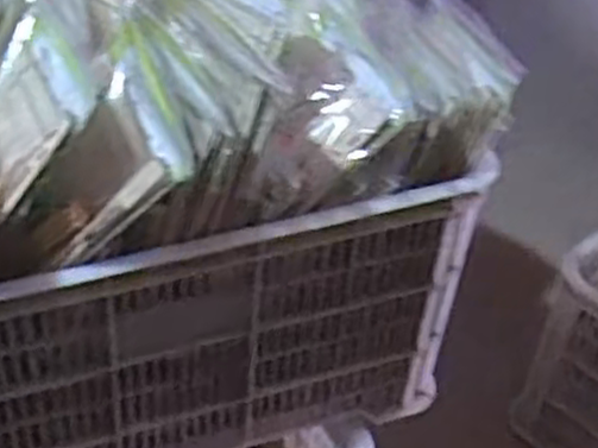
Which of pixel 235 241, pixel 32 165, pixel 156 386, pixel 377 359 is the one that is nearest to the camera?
pixel 32 165

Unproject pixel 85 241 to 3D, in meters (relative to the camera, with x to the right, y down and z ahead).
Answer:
(-0.160, 0.013, 0.664)

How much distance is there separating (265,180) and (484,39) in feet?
0.78

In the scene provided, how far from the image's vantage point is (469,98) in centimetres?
78.7

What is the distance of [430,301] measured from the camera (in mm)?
907

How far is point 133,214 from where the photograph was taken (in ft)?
2.15

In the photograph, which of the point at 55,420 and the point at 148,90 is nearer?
the point at 148,90

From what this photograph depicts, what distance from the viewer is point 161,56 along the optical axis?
2.196 ft

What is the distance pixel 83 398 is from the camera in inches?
30.48

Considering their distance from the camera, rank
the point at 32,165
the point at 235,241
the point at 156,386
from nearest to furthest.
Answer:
the point at 32,165 < the point at 235,241 < the point at 156,386

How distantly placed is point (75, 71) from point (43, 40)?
4.5cm

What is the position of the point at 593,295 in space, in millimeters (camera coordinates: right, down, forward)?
(369, 89, 1191)

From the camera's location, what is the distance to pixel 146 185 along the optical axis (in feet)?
2.07

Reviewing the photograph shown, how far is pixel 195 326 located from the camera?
30.64 inches

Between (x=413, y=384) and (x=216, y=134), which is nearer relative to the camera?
(x=216, y=134)

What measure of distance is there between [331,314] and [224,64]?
280 mm

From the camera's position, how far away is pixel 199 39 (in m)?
0.68

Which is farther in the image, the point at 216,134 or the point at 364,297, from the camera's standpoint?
the point at 364,297

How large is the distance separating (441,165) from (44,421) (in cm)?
40.8

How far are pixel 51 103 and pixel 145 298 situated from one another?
185mm

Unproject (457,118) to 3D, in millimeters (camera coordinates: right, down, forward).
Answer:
(131, -89, 770)

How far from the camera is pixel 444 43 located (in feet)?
2.68

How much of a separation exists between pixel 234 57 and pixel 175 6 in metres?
0.06
